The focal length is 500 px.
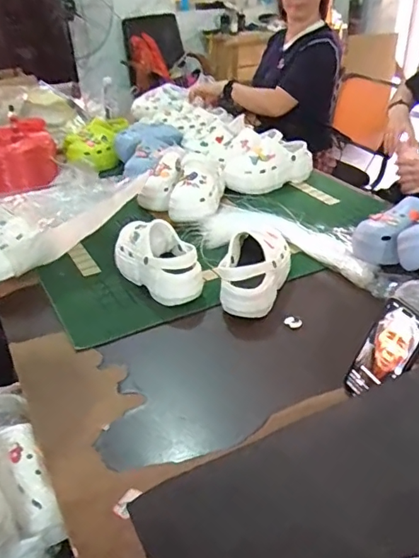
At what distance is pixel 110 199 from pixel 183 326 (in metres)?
0.325

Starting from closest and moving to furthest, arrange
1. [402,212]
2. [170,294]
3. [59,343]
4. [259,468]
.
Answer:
[259,468] < [59,343] < [170,294] < [402,212]

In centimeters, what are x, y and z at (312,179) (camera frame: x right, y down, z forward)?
(29.0, -27.8, 140.8)

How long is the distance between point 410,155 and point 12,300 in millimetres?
1117

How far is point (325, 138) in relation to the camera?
6.445 feet

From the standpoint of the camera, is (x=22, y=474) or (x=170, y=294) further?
(x=170, y=294)

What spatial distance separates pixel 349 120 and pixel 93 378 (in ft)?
6.285

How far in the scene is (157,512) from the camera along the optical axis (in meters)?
0.478

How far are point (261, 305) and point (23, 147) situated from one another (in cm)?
87.9

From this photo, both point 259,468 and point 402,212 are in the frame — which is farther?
point 402,212

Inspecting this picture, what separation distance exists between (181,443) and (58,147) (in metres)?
1.122

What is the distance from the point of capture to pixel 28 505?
634 millimetres

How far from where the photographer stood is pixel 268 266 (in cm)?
87.6

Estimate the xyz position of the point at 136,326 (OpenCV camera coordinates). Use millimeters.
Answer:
(-131, 86, 885)

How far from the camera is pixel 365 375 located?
0.712m

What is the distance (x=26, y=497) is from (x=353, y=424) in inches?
17.09

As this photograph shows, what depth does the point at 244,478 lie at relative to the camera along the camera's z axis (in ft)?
1.646

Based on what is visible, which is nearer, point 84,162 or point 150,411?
point 150,411

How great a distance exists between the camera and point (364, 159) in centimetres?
203.4

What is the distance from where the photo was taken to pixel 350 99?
2219 millimetres

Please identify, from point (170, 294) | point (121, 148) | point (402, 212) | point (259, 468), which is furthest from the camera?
point (121, 148)

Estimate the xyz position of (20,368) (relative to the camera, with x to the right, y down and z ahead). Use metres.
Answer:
(-0.297, 0.141, 0.768)

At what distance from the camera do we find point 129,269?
98.0cm
